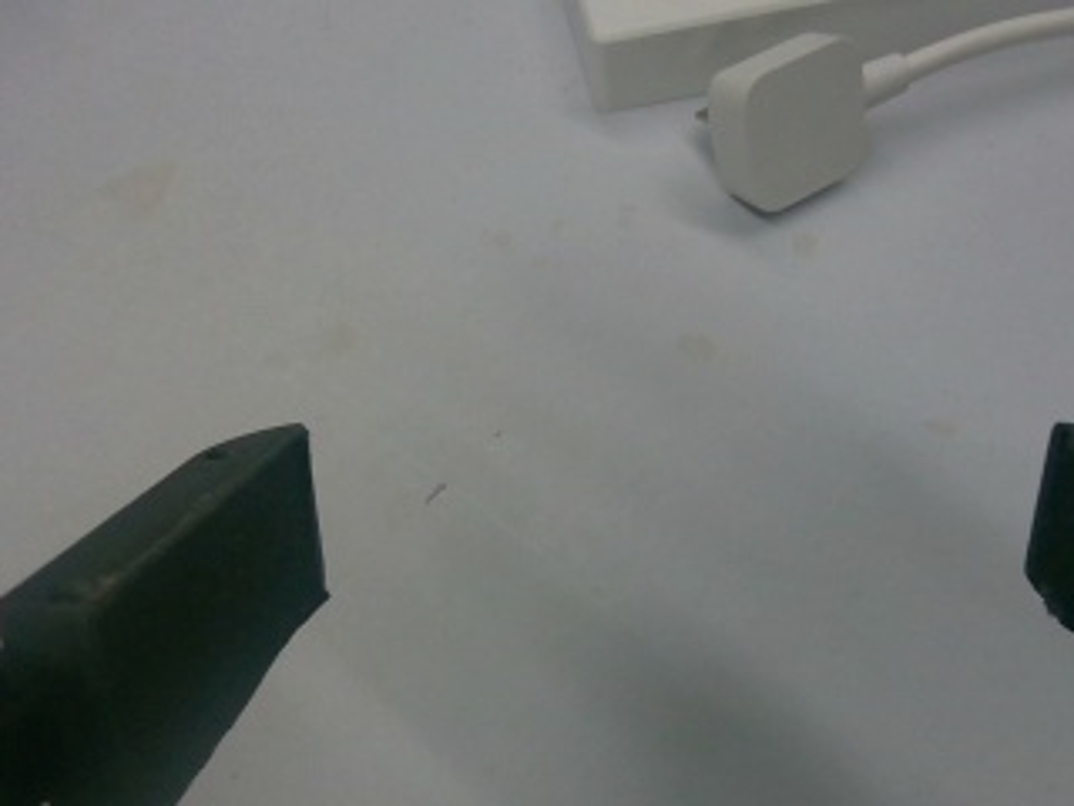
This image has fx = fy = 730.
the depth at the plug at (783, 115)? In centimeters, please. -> 17.4 cm
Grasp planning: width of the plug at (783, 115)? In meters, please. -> 0.040 m
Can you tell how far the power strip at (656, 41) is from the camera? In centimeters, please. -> 20.0 cm
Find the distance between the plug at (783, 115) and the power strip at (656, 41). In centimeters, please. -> 4.9 cm
